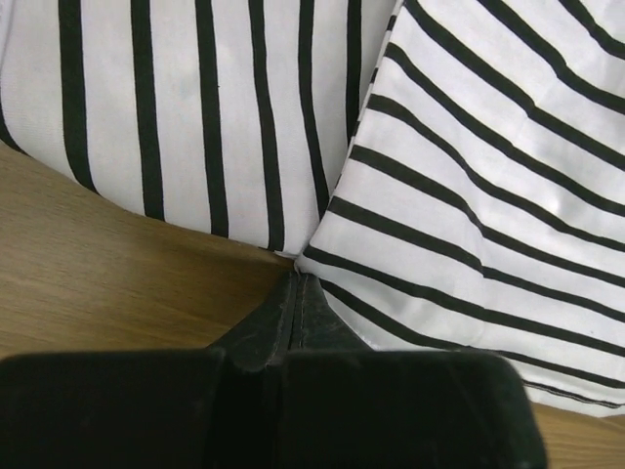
Can you tell if the spot at pixel 456,261 is closer to the camera than the spot at pixel 291,140? Return JSON. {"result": false}
What depth would a depth sensor at the camera report for the spot at pixel 573,440 in cm? Return JSON. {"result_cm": 24.6}
Find the distance between the spot at pixel 228,230 and the camera. (in cm) Return JSON. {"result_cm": 12.2}
what is distance of the spot at pixel 186,225 to the camera
(in cm) Return JSON. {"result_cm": 11.6}
closer one? the spot at pixel 149,301 / the spot at pixel 155,166
Return JSON. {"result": "spot at pixel 155,166"}
So how far is the spot at pixel 155,166 from the spot at pixel 186,225 in cm? Return JSON. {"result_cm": 1.9}
